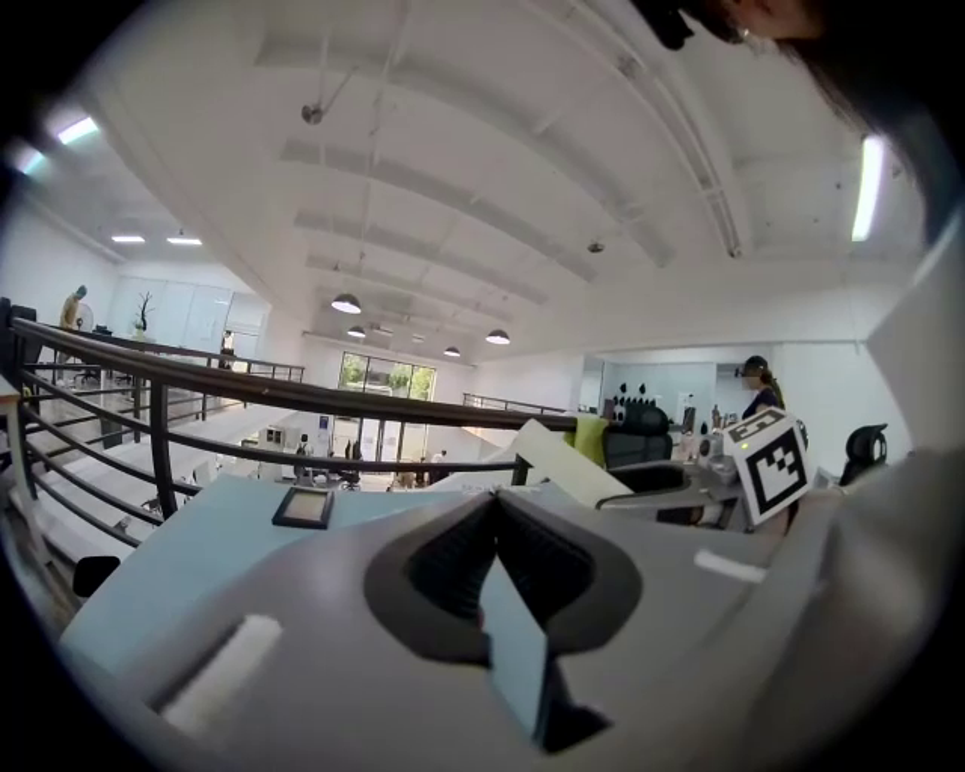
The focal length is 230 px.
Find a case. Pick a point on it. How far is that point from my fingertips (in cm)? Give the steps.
Where the fingertips would meet: at (500, 486), depth ≈ 11.0 cm
Case: at (566, 466), depth ≈ 21.6 cm
Forward = object depth - fingertip depth = 21.6 - 11.0 = 10.6 cm
Right of the fingertips ≈ 7.5 cm
Down from the fingertips ≈ 3.2 cm
Total distance = √(forward² + right² + down²) = √(10.6² + 7.5² + 3.2²) = 13.4 cm
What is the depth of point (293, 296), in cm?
416.0
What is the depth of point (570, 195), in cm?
239.0
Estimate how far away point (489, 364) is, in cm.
686.4
